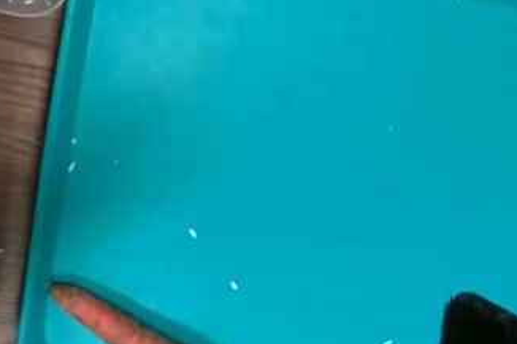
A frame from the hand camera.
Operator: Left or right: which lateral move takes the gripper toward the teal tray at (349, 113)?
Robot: right
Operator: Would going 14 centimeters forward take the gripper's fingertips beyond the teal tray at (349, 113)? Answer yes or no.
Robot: no
